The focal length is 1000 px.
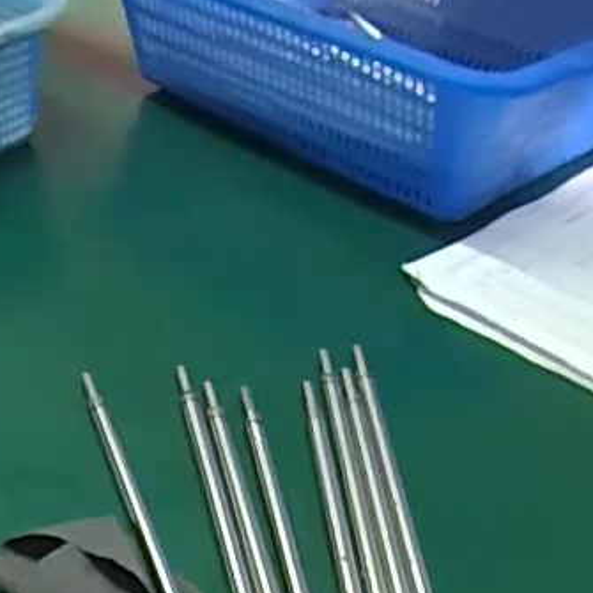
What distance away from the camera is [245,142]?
65.3 cm

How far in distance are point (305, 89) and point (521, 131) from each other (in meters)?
0.132

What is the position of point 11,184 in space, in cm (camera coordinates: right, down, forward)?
(-18.0, -7.1, 62.8)

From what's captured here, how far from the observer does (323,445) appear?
0.422m

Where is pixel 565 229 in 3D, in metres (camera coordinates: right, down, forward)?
(0.156, -0.039, 0.590)

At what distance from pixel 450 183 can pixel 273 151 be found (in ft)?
0.417

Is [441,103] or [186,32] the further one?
[186,32]

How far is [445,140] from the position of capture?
55.0 centimetres

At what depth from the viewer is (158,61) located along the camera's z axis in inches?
27.54

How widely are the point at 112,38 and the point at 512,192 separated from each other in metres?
0.349

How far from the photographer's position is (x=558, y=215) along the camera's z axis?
0.601 metres

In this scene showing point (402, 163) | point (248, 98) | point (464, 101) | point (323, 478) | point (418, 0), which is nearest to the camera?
point (323, 478)

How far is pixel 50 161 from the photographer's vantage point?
2.171 ft

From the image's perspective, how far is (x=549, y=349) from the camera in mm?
496

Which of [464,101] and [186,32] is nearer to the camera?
[464,101]

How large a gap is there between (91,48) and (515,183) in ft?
1.163

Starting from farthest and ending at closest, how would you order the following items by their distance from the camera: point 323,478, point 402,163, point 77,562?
point 402,163, point 323,478, point 77,562

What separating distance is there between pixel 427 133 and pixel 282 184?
0.106m

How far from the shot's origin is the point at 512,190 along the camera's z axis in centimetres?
60.6

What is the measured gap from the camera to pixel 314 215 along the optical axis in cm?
60.6

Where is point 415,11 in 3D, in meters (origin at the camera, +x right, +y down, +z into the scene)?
(0.091, -0.219, 0.780)

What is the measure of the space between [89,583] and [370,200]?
0.329 m

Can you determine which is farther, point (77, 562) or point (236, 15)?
point (236, 15)
